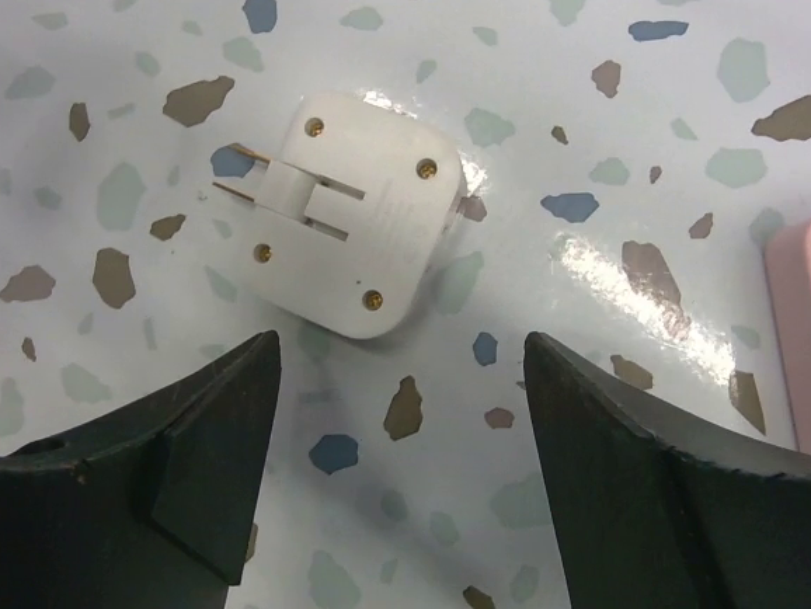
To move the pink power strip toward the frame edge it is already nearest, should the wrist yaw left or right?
Left.

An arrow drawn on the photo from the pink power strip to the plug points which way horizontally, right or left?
Left.

